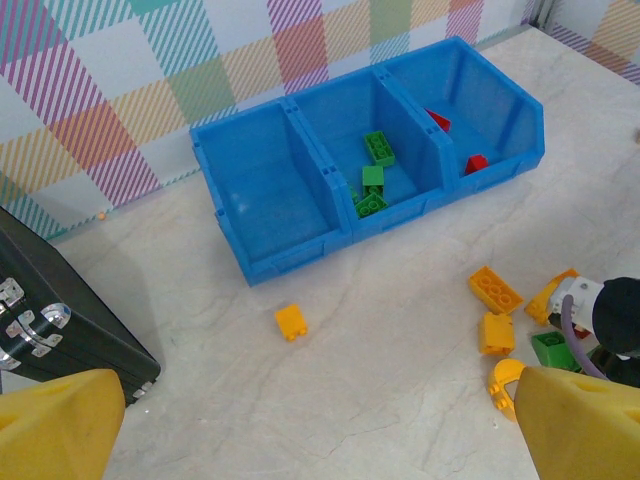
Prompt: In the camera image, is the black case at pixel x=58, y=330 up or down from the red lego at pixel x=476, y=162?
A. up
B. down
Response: B

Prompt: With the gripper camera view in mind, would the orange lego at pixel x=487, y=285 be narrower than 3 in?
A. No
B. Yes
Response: B

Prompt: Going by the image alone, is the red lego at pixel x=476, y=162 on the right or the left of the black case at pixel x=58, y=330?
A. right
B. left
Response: A

